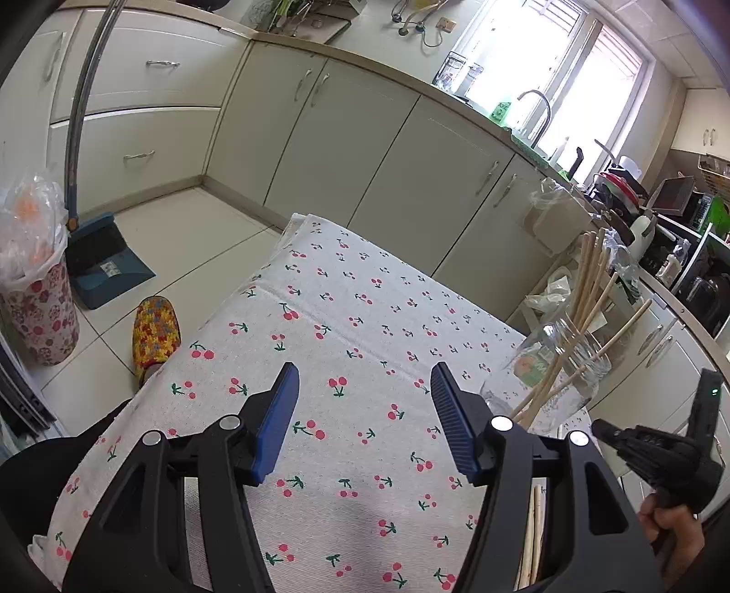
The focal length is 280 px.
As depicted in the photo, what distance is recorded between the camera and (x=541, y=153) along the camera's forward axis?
120.5 cm

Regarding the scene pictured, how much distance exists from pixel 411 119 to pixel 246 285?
87.0cm

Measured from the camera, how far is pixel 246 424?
74mm

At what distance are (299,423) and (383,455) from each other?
0.058 meters

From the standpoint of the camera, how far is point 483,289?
1019 mm

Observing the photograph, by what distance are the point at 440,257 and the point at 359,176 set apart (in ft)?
1.389

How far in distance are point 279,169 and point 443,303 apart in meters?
0.938

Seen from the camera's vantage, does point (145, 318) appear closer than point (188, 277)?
Yes

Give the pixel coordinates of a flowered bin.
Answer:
(36, 297)

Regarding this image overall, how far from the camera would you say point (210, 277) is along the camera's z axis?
78.5cm

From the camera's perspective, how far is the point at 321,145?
92.5 centimetres

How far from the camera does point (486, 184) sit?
0.842 m

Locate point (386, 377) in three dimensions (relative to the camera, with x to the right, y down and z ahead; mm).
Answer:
(19, 63, 214)

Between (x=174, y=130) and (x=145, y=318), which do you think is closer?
(x=145, y=318)

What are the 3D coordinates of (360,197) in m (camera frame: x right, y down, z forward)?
(-0.010, -0.365, 0.993)

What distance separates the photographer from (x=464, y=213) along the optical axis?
91.4 centimetres

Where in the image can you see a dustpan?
[105, 260]

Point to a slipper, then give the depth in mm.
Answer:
(154,332), 405 mm

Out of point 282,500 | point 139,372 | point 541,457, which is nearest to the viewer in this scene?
point 541,457

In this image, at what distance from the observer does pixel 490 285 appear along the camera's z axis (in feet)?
3.280
